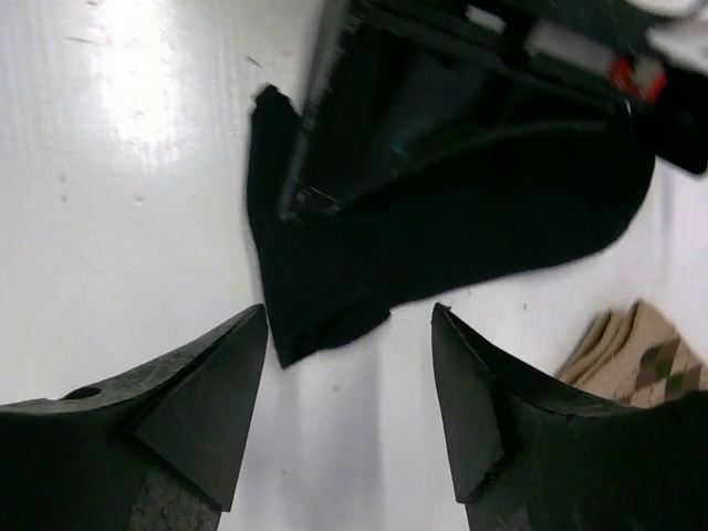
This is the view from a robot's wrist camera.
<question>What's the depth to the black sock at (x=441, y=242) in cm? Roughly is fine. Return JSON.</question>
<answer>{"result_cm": 20}</answer>
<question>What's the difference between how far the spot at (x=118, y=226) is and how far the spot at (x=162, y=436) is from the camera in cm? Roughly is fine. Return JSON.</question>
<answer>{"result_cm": 10}</answer>
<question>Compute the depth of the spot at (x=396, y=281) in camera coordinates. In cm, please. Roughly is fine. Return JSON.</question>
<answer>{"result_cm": 20}</answer>
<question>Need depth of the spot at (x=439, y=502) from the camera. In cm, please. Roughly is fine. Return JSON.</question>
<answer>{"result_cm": 22}</answer>
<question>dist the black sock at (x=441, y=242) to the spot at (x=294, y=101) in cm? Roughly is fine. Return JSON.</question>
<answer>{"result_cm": 9}</answer>
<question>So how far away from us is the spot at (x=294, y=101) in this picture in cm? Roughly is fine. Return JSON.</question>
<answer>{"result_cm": 19}</answer>
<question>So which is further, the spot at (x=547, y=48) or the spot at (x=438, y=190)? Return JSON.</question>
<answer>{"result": "spot at (x=438, y=190)"}</answer>
